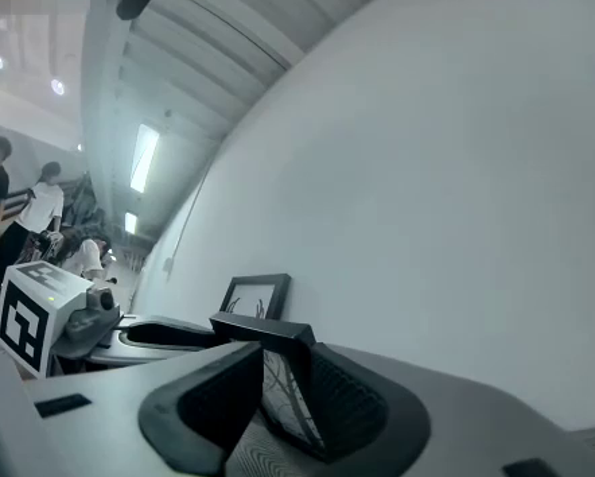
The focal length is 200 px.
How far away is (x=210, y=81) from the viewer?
4.314ft

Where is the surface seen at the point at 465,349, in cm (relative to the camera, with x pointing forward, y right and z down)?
(12.1, 13.2, 8.6)

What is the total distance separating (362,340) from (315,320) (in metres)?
0.069

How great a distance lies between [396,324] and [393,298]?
0.025 metres

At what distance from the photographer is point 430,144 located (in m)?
0.218

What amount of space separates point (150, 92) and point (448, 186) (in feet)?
7.437

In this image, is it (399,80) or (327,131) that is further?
(327,131)

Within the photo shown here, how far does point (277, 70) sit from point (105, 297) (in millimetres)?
1644

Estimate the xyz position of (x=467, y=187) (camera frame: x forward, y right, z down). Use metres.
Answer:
(0.168, 0.170, -0.051)

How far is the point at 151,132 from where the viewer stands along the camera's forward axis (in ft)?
4.346

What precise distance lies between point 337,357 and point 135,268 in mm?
6964

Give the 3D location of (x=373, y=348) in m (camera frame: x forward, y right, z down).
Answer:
(0.176, 0.074, 0.105)

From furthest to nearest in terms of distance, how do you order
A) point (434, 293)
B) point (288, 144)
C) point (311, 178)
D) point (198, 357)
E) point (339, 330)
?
point (288, 144) → point (311, 178) → point (339, 330) → point (434, 293) → point (198, 357)

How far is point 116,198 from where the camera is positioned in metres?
3.162

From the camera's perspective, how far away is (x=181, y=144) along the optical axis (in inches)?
75.98

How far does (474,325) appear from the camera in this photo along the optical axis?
0.407 feet

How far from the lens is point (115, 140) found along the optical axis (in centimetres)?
188.0

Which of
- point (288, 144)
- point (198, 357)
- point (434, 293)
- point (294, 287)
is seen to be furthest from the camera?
point (288, 144)

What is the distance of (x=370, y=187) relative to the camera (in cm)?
26.5

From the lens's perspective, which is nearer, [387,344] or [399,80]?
[387,344]

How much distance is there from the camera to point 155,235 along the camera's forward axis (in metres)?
4.430

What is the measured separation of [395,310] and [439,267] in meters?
0.058

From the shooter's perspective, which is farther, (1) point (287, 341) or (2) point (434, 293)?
(2) point (434, 293)
